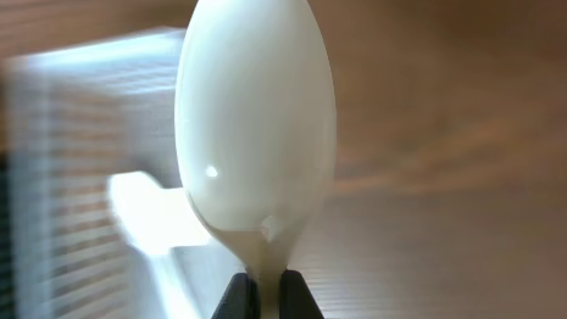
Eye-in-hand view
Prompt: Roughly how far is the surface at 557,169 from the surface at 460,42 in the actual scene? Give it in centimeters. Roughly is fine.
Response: 10

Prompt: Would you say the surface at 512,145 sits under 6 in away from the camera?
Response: No

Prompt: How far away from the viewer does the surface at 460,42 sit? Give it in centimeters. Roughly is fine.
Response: 27

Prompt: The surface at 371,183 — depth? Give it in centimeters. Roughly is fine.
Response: 28

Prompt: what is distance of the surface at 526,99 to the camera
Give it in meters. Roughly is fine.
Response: 0.26

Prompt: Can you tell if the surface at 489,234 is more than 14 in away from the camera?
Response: No

